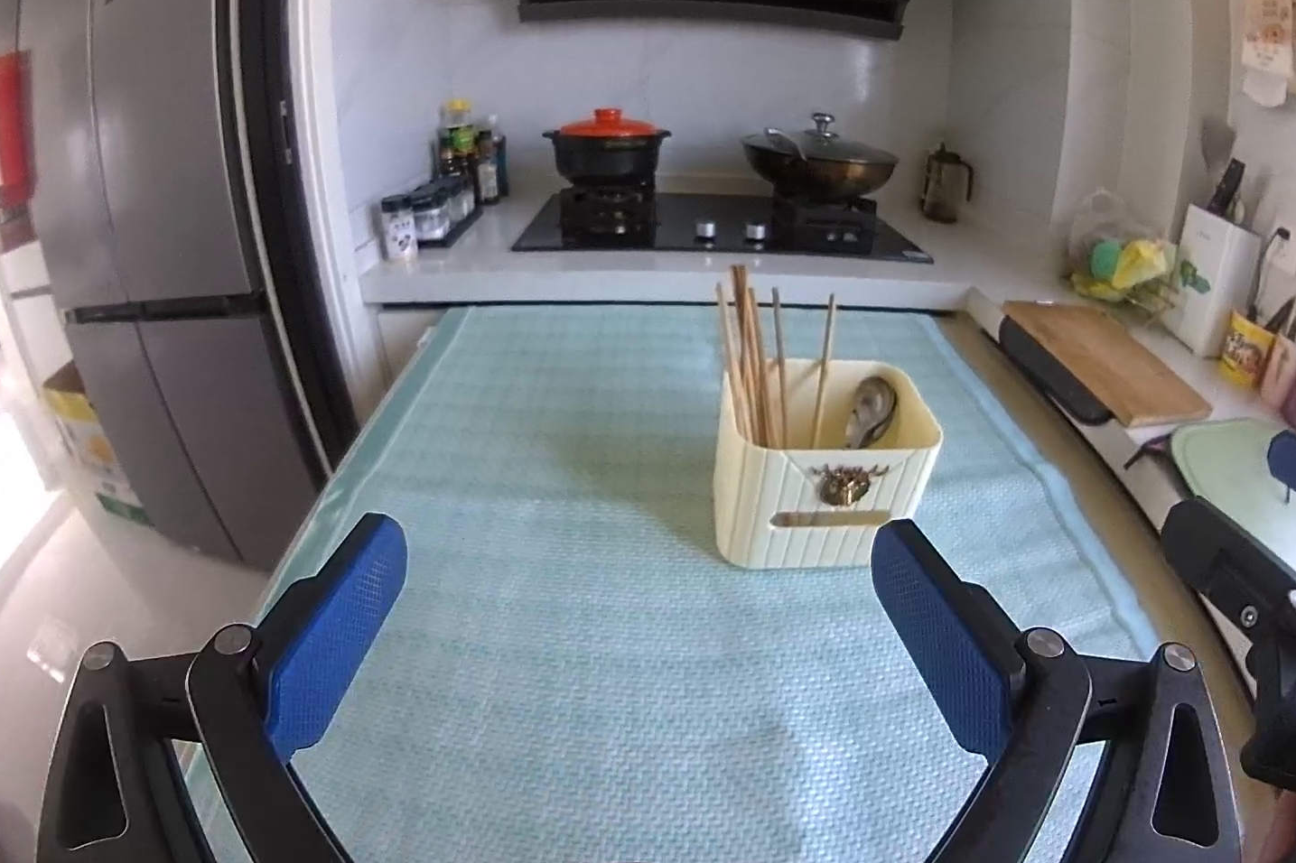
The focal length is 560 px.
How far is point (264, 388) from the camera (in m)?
0.885
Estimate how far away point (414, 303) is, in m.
0.883
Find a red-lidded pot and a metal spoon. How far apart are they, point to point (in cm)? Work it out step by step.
Red-lidded pot: pixel (602, 150), depth ≈ 96.8 cm
Metal spoon: pixel (873, 411), depth ≈ 45.8 cm
Offset across the image ≈ 50.8 cm
Depth offset = 96.8 - 45.8 = 51.0 cm
Total distance = √(offset across the image² + depth offset²) = √(50.8² + 51.0²) = 72.0 cm
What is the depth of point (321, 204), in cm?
72.1
